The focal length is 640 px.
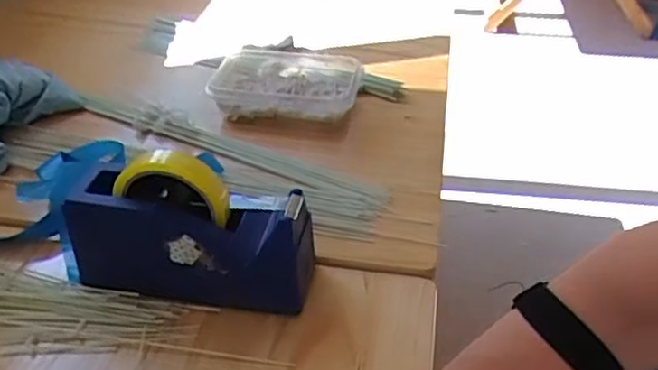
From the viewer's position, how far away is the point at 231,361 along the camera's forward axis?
51.4 cm

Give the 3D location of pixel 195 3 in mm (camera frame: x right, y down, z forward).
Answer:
(-234, -319, 1120)

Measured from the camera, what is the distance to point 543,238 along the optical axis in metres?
1.312

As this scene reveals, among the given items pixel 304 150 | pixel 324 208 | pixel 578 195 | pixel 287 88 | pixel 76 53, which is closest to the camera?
pixel 324 208

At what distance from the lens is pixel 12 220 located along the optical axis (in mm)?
648

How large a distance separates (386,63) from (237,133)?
0.254m

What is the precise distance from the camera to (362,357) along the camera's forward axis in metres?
0.528

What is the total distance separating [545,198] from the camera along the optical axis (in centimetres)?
147.7

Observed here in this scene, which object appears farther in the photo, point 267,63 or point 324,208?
point 267,63

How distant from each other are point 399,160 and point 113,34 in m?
0.559

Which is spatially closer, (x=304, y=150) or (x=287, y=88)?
(x=304, y=150)

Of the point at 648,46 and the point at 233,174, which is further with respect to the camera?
the point at 648,46

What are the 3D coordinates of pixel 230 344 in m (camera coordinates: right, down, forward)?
(-0.081, 0.131, 0.525)

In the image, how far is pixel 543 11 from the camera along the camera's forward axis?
225.8cm

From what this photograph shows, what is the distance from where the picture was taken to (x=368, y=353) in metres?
0.531

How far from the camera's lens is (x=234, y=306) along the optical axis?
55.3 centimetres

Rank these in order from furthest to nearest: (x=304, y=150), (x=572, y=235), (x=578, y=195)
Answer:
(x=578, y=195) > (x=572, y=235) > (x=304, y=150)

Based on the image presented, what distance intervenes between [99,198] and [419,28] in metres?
1.848

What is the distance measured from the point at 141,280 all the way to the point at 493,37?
72.42 inches

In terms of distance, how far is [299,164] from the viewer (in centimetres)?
71.7

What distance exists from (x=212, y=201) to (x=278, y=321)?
0.387 feet

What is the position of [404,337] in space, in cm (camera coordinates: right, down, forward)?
(6.6, 13.3, 55.7)

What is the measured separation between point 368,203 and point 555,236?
2.587 feet
